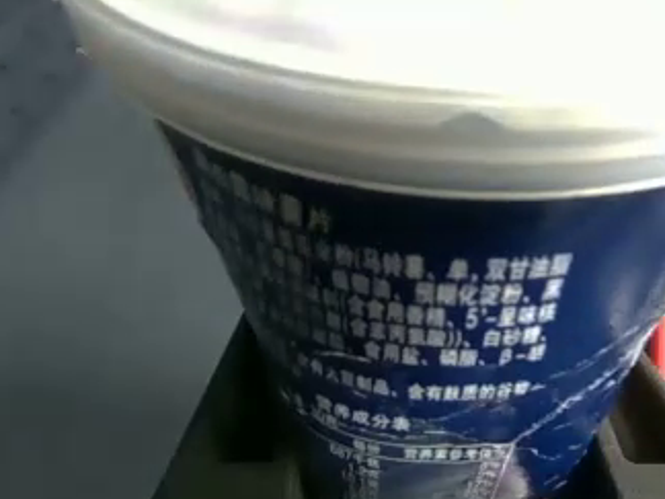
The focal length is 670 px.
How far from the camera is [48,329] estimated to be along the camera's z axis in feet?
0.836

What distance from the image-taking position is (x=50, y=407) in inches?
9.34

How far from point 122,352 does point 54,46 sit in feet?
0.531

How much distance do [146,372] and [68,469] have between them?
41 millimetres

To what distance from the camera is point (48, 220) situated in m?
0.287

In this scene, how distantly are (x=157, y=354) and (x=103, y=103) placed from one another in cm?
14.5

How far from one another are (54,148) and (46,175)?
1.7 cm

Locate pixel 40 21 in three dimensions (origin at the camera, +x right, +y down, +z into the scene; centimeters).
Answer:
(-13.0, -10.1, 31.4)

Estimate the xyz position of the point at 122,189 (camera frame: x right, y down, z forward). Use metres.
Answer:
(-0.091, -0.025, 0.299)

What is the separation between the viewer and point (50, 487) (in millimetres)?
221

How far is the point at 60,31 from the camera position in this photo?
329 mm

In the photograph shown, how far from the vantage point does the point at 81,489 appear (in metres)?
0.221

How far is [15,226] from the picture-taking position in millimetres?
285

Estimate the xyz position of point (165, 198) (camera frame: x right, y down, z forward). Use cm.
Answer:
(-7.2, -2.1, 29.7)

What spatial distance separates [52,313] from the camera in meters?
0.259

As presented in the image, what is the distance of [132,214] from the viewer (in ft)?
0.953
